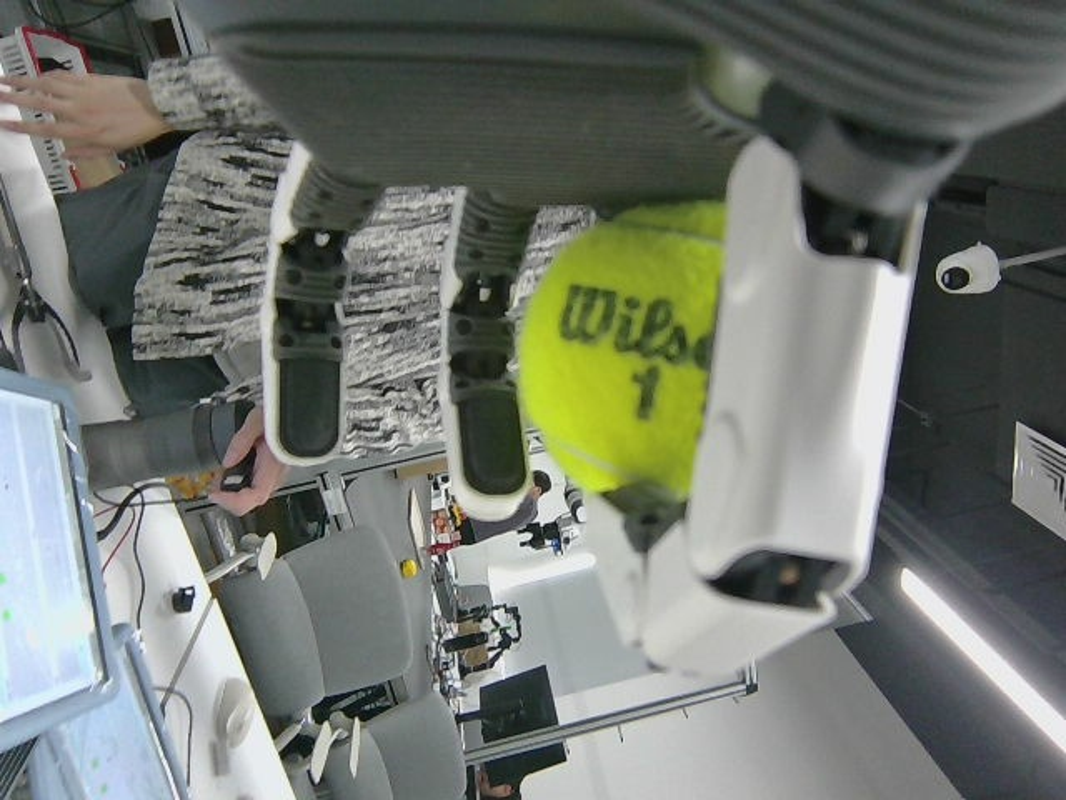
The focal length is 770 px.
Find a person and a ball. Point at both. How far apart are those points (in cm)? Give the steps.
Person: pixel (185, 234), depth ≈ 95.5 cm
Ball: pixel (625, 392), depth ≈ 10.2 cm
Difference across the image ≈ 48.9 cm
Depth difference = 95.5 - 10.2 = 85.3 cm
Distance = √(difference across the image² + depth difference²) = √(48.9² + 85.3²) = 98.3 cm
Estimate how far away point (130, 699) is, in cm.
75.1
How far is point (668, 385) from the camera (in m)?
0.10
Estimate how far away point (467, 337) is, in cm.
19.4
